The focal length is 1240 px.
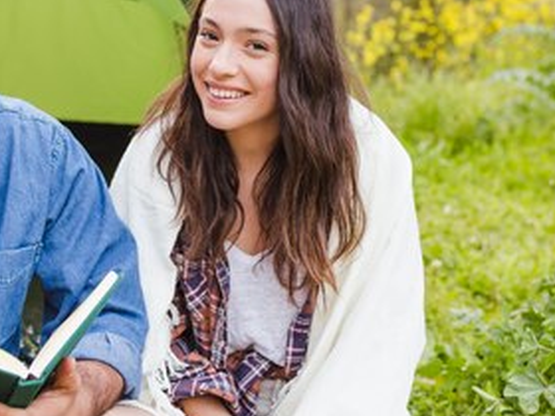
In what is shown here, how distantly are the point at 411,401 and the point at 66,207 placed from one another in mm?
1261

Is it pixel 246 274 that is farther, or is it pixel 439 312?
pixel 439 312

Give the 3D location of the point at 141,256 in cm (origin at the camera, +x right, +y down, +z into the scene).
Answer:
(-26, 9, 242)

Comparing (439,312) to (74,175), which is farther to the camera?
(439,312)

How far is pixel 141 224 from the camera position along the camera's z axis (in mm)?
2436

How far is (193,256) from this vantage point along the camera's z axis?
2426 mm

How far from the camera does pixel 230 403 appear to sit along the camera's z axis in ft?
7.95

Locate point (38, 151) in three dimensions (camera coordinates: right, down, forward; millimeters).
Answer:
(-434, -103, 2254)

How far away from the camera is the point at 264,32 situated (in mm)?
2348

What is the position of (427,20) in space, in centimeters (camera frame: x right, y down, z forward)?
(94, -117, 778)

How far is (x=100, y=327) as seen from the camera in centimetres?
218

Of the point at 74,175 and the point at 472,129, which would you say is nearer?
the point at 74,175

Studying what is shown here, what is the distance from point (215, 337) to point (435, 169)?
9.69ft

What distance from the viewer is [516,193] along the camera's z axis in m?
5.07

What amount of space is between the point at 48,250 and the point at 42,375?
1.72 ft

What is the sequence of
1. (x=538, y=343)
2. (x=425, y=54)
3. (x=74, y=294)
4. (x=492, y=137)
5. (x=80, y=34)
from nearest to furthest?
(x=74, y=294), (x=538, y=343), (x=80, y=34), (x=492, y=137), (x=425, y=54)

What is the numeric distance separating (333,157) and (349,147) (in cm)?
5

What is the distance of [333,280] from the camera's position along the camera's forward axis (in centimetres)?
238

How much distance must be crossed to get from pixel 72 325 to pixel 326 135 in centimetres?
80

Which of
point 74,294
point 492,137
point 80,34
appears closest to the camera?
point 74,294

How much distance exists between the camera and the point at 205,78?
7.79ft

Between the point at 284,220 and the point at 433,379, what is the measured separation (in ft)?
3.44

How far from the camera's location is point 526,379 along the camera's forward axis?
2.58 meters
